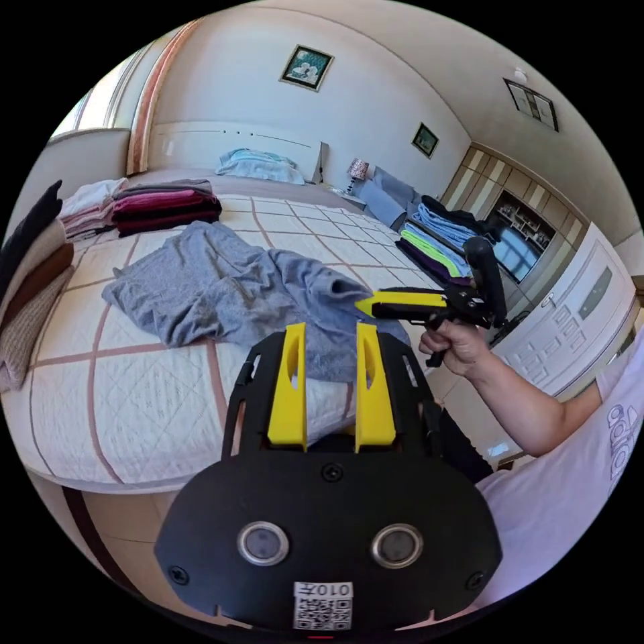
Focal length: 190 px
<question>How far is the spot at x=225, y=308 from where the picture was taken in inches?</question>
<answer>9.2in</answer>
<question>please estimate depth for the spot at x=459, y=203
I need it in inches.</question>
<answer>103.3in</answer>
<question>depth check: the spot at x=250, y=404 beyond the spot at x=163, y=295?</question>
<answer>no</answer>
<question>Distance between the spot at x=395, y=227 and the spot at x=250, y=404 please
I need it in inches.</question>
<answer>92.1in</answer>
<question>distance camera the spot at x=186, y=382
I need it in inches.</question>
<answer>7.1in</answer>
<question>What is the distance between the spot at x=163, y=295 and the spot at x=458, y=401, measured point to point in inches?</question>
<answer>62.7in</answer>
<question>Report the depth value at the spot at x=395, y=227. I need it in inches.</question>
<answer>74.8in</answer>
